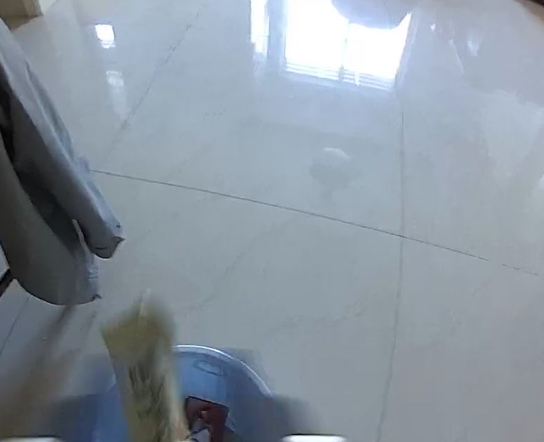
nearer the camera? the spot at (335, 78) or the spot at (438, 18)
spot at (335, 78)
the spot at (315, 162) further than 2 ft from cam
yep
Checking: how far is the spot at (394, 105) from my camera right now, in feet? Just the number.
4.4
